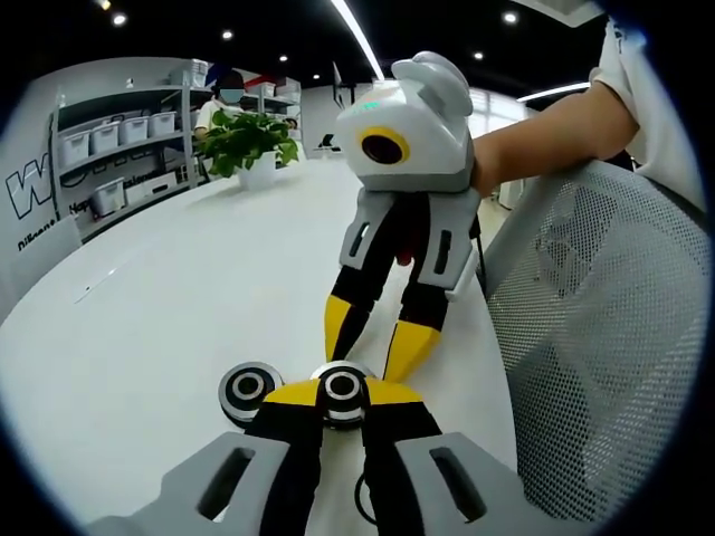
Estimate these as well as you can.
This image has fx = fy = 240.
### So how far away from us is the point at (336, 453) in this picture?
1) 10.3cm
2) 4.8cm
1

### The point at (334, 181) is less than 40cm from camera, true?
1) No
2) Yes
1

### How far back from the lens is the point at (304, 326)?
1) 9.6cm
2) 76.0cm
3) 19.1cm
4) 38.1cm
3

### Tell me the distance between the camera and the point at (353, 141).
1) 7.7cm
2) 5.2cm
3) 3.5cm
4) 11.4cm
4

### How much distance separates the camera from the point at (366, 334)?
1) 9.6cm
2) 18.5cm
2

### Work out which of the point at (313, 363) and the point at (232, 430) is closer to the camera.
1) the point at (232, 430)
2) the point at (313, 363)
1

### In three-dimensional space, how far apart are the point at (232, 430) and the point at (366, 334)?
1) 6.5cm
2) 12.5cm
2

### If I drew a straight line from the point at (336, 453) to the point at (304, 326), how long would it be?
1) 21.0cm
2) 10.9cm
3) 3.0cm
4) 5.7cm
2

